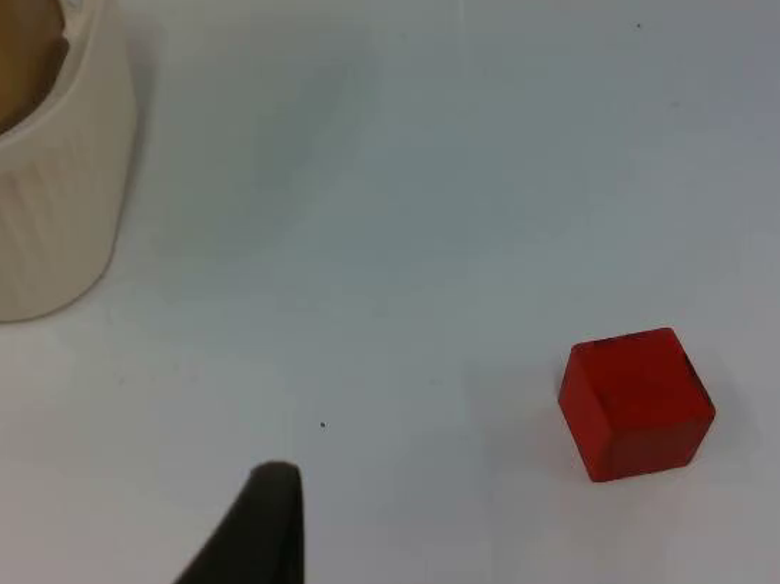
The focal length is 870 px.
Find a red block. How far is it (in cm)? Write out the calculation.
Pixel: (634, 404)
Opposite edges: (564, 417), (706, 391)
Span in pixels = √((706 - 564)² + (417 - 391)²) = 144 px
Real span ≈ 6.7 cm
Depth = focal length × real span / span in pixels = 870 × 6.7 / 144 = 40.5 cm
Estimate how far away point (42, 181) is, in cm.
41.5
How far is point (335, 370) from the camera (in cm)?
45.2
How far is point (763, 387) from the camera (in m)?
0.435
